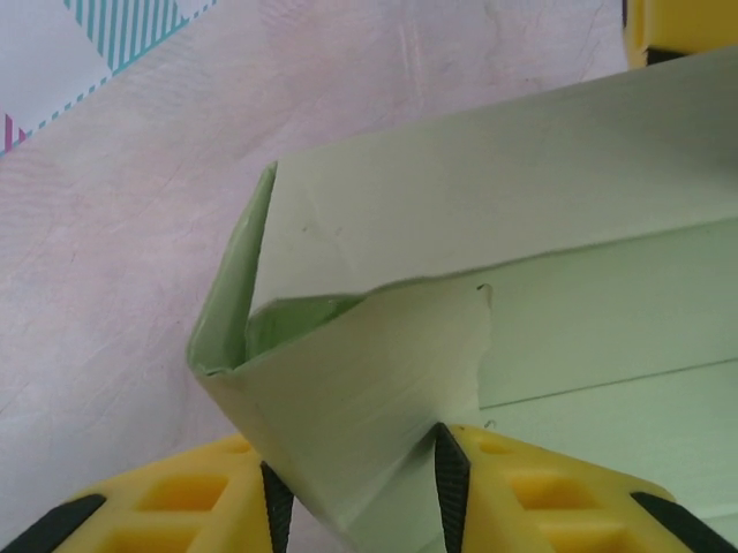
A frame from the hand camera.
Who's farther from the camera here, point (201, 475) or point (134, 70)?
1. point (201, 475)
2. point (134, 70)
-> 2
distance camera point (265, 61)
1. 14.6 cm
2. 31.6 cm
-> 2
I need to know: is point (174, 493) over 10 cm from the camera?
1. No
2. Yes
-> 1
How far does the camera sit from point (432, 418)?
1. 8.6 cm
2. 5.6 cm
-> 1
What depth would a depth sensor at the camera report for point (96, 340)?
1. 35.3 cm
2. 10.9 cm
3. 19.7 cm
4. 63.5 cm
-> 3
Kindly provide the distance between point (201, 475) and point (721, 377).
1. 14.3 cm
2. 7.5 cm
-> 1
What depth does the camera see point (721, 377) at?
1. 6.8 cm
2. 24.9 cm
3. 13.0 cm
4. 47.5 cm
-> 3
